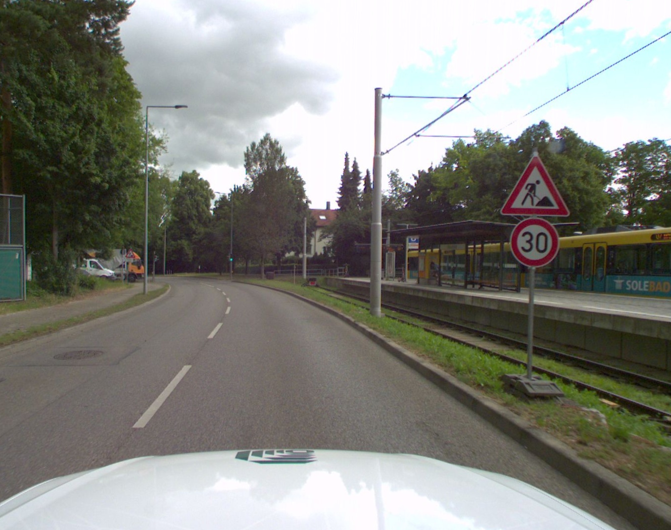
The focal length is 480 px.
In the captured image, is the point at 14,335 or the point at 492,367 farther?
the point at 14,335

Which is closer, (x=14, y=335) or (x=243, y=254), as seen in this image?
(x=14, y=335)

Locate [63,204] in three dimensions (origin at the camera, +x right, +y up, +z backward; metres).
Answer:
(-11.93, 2.60, -19.54)

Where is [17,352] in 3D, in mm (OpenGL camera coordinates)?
(-5988, -1619, -8281)

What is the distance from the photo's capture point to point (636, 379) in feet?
31.8

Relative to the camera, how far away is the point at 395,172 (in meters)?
64.6

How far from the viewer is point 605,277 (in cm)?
2127

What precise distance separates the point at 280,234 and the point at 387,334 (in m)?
39.9

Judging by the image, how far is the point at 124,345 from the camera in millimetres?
9171

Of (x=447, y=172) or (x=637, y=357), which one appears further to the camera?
(x=447, y=172)

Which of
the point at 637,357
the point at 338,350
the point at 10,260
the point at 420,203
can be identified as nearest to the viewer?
the point at 338,350

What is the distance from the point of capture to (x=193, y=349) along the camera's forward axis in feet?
28.9

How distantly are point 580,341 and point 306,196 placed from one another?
4959 cm

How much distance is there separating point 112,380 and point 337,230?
5549 centimetres

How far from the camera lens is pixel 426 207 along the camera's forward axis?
62.2 meters

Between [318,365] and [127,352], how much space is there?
3673 millimetres

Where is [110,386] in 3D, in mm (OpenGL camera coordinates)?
(-3037, -1606, -6089)

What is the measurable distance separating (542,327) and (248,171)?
3688 centimetres

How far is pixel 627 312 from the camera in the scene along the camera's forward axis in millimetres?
11720

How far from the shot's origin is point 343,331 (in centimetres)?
1163

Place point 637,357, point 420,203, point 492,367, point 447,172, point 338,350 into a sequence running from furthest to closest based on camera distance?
point 420,203 → point 447,172 → point 637,357 → point 338,350 → point 492,367

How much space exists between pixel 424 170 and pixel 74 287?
54.6 meters

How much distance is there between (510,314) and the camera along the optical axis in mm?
16782
